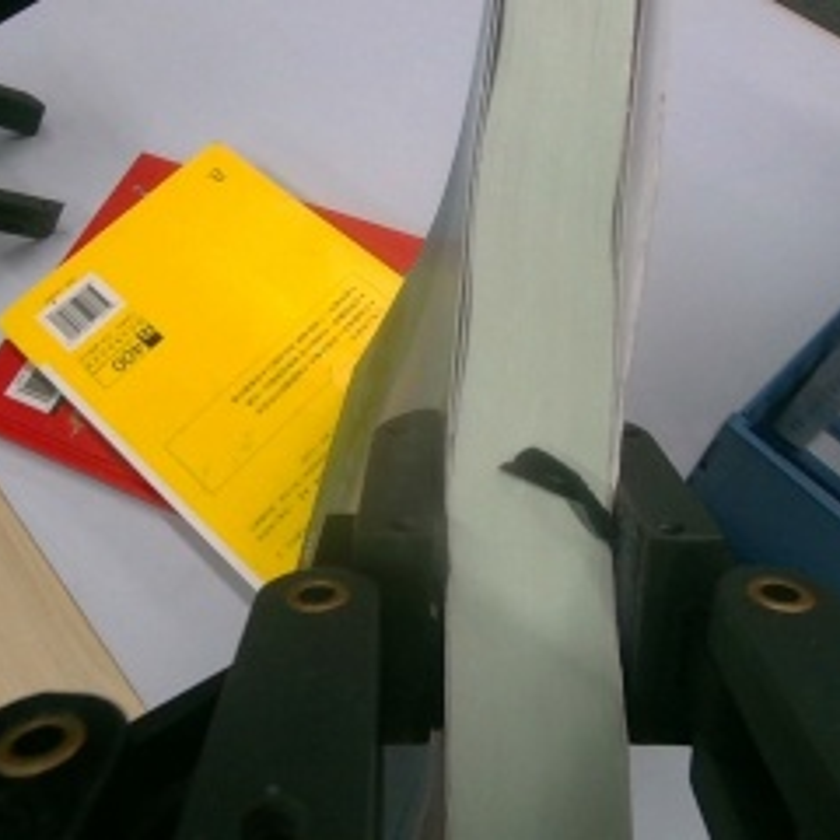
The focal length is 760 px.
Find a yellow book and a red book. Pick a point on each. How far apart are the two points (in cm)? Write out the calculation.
Yellow book: pixel (197, 327), depth ≈ 35.3 cm
Red book: pixel (12, 404), depth ≈ 36.3 cm
Difference in the image plane ≈ 9.9 cm
Depth difference = 36.3 - 35.3 = 1.0 cm
Total distance = sqrt(difference in the image plane^2 + depth difference^2) = sqrt(9.9^2 + 1.0^2) = 10.0 cm
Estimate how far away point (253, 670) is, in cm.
6.1
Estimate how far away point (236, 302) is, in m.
0.357
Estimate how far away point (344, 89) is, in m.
0.445
